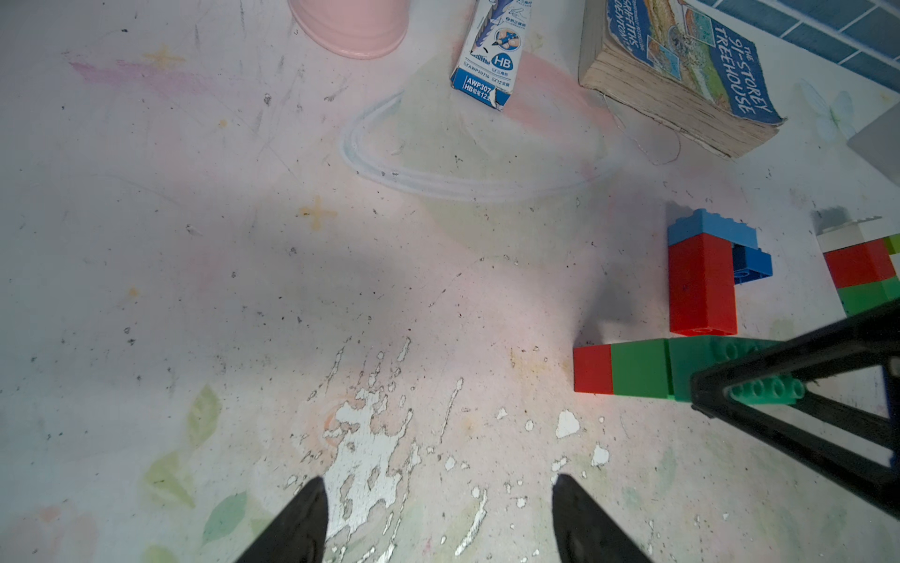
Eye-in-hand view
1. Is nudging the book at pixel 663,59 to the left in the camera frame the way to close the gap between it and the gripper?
yes
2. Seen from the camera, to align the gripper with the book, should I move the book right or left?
left
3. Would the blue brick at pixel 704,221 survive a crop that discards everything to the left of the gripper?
yes
